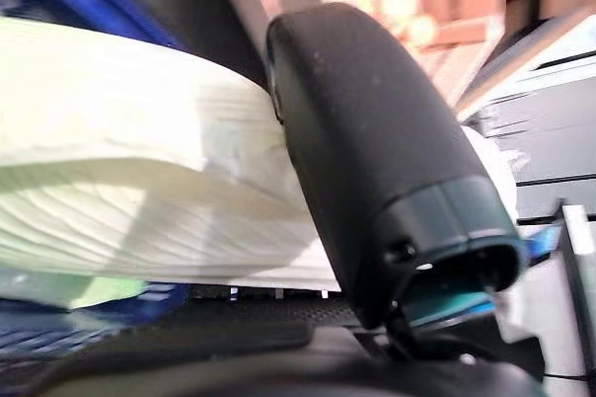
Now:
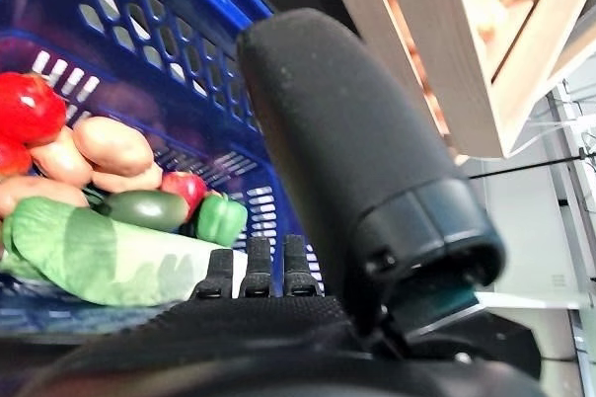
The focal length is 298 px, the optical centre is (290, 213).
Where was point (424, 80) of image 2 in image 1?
hidden
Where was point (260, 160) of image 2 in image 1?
hidden
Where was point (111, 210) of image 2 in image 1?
hidden
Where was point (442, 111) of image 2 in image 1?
hidden
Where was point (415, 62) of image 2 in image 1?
hidden
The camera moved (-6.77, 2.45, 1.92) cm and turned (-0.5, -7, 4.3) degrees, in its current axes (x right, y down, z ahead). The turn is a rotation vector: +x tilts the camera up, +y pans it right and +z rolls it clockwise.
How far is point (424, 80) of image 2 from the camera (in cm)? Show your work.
Same point in image 1: hidden, so can't triangulate
Estimated depth ~ 36.8 cm
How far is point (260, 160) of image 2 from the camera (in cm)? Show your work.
Same point in image 1: hidden, so can't triangulate
Estimated depth ~ 47.4 cm
